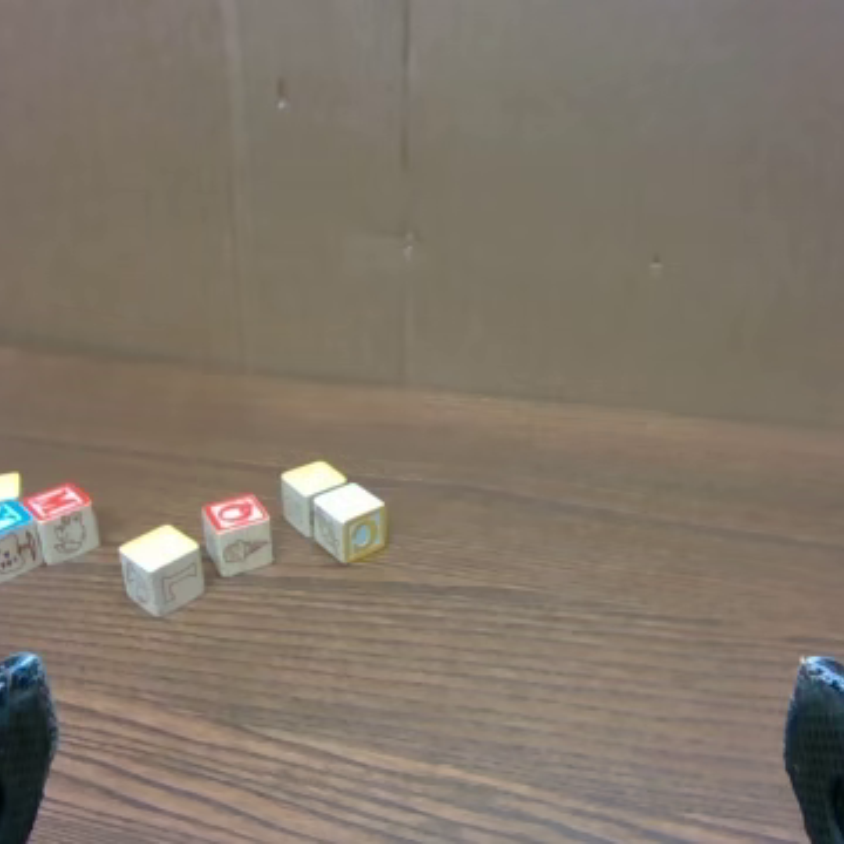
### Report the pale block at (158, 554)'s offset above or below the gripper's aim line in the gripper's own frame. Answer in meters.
Down by 0.152 m

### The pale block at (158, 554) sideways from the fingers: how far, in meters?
Left by 0.132 m

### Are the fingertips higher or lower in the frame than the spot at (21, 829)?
Higher

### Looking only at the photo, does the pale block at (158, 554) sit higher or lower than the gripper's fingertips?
Higher

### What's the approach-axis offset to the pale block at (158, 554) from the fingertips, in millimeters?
249 mm

